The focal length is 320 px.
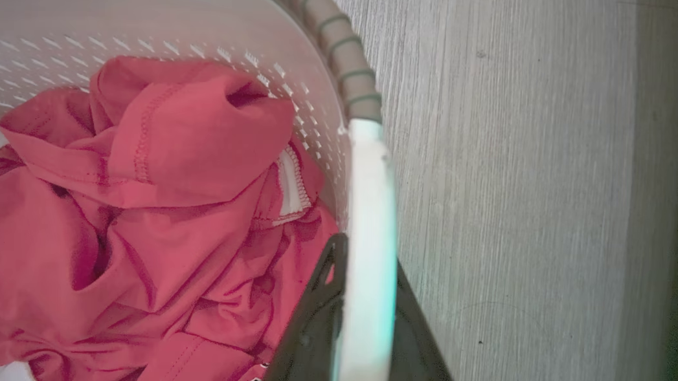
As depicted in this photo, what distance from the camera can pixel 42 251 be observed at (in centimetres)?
18.0

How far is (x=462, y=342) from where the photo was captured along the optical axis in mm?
223

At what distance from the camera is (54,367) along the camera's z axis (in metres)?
0.189

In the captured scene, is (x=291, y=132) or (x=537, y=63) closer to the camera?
(x=291, y=132)

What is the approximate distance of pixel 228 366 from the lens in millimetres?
180

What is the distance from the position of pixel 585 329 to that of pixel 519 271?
0.059 meters

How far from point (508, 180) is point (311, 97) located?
16.2cm

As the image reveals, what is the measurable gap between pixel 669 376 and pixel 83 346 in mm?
381

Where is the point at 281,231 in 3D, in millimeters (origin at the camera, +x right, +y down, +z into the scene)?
(-35, 25, 197)

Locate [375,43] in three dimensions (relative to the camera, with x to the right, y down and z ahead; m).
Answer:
(0.029, -0.117, 0.251)

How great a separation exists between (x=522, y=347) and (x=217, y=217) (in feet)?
0.724

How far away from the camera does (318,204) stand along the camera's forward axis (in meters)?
0.200

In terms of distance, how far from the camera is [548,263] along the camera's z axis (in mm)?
220

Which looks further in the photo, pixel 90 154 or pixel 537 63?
pixel 537 63

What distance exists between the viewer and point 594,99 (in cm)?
22.5

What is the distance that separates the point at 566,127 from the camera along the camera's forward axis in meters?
0.226

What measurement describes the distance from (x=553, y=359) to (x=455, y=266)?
92 millimetres

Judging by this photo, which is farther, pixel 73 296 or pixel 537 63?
pixel 537 63

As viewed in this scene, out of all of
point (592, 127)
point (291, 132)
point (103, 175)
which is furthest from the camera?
point (592, 127)

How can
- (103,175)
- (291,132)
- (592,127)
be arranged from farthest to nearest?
(592,127), (103,175), (291,132)

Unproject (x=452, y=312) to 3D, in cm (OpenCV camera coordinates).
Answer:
(8.2, 8.8, 22.6)

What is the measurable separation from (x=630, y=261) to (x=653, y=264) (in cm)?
1.6

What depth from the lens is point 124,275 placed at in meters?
0.182
